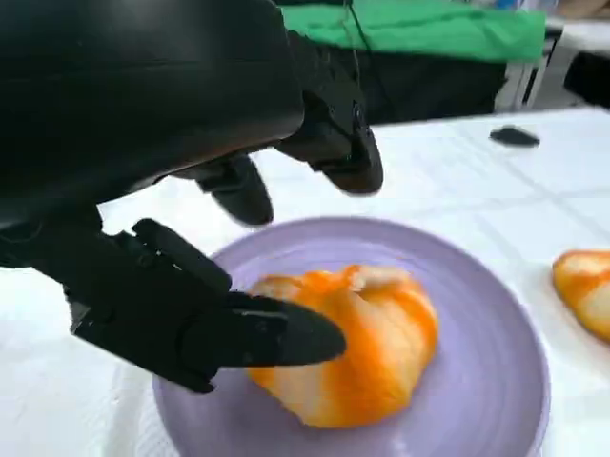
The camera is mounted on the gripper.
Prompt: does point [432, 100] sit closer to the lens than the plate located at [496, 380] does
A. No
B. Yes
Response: A

